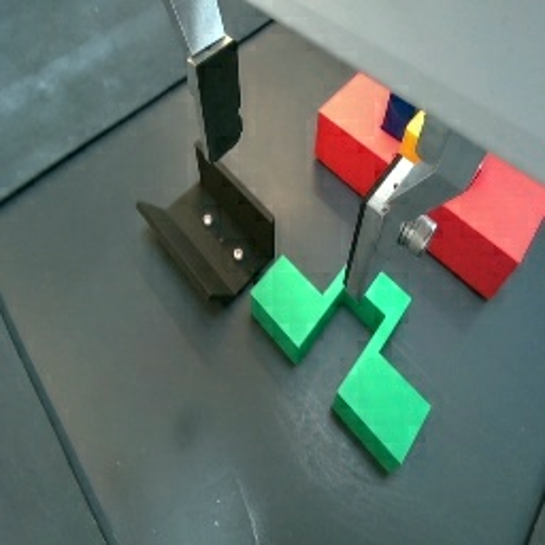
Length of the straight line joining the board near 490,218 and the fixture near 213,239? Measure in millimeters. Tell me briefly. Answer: Around 273mm, point to point.
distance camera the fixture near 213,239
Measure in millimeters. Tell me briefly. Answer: About 361mm.
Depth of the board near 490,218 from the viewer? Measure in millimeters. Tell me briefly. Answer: Somewhere near 310mm.
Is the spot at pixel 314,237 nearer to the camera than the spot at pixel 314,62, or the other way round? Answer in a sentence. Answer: It's the spot at pixel 314,237.
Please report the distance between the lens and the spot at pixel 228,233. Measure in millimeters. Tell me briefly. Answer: Roughly 365mm.
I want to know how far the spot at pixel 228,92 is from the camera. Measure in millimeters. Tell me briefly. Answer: 163mm, roughly.
